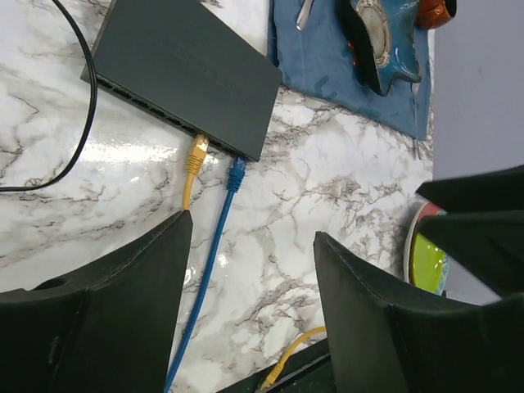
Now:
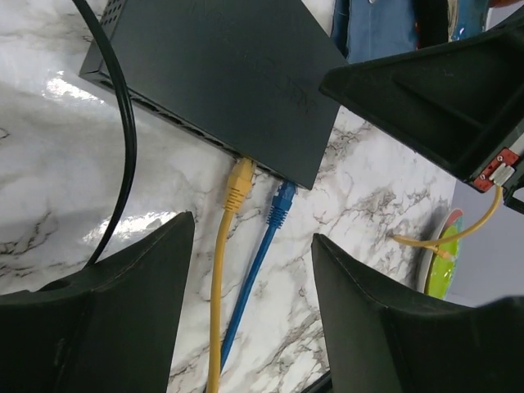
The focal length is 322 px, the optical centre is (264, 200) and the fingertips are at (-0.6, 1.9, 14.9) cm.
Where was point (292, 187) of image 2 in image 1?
[243, 160]
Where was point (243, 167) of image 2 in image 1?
[198, 140]
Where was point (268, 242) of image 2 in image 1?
[229, 204]
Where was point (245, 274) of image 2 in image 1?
[213, 231]
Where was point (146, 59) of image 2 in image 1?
[119, 63]
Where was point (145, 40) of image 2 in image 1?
[117, 53]
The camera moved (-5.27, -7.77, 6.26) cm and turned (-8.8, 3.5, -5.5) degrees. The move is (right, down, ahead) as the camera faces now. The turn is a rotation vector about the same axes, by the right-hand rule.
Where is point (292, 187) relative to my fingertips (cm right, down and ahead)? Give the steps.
Match in image 1: (243, 160)
Lens distortion: small
Without the rotation = (243, 160) rotated by (8.8, -3.5, 5.5) degrees = (229, 105)
Disparity in y = 105 - 187 = -82 px
Pixels from centre = 105 - 200 = -95 px
Depth = (focal length * move down - pixels from centre * move ahead) / disparity = (322 * (-7.77) - (-95) * 6.26) / (-82) = (-2501.94 - (-594.7)) / (-82) = -1907.24 / (-82) = 23.3 cm
Right of the camera = (x - centre x) * depth / focal length = (292 - 264) * 23.3 / 322 = 2.0 cm
Down from the camera = (y - centre y) * depth / focal length = (187 - 200) * 23.3 / 322 = -0.9 cm
Offset = (right, down, depth) - fingertips = (2.0, -0.9, 23.3) - (-0.6, 1.9, 14.9) = (2.6, -2.8, 8.4) cm
Between the fingers? no
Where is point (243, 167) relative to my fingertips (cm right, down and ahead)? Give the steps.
Match in image 1: (198, 140)
Lens distortion: small
Without the rotation = (198, 140) rotated by (8.8, -3.5, 5.5) degrees = (183, 78)
Disparity in y = 78 - 167 = -89 px
Pixels from centre = 78 - 200 = -122 px
Depth = (focal length * move down - pixels from centre * move ahead) / disparity = (322 * (-7.77) - (-122) * 6.26) / (-89) = (-2501.94 - (-763.72)) / (-89) = -1738.22 / (-89) = 19.5 cm
Right of the camera = (x - centre x) * depth / focal length = (243 - 264) * 19.5 / 322 = -1.3 cm
Down from the camera = (y - centre y) * depth / focal length = (167 - 200) * 19.5 / 322 = -2.0 cm
Offset = (right, down, depth) - fingertips = (-1.3, -2.0, 19.5) - (-0.6, 1.9, 14.9) = (-0.7, -3.9, 4.6) cm
Between the fingers? no
